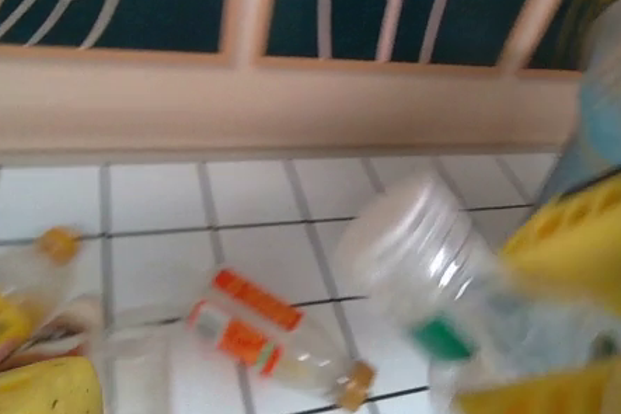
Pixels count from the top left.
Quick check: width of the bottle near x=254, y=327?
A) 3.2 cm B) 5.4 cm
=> B
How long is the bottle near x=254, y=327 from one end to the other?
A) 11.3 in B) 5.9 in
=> B
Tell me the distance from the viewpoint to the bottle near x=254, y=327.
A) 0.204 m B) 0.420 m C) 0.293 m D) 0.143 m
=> B
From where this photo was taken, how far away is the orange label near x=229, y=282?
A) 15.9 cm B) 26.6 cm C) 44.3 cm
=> C
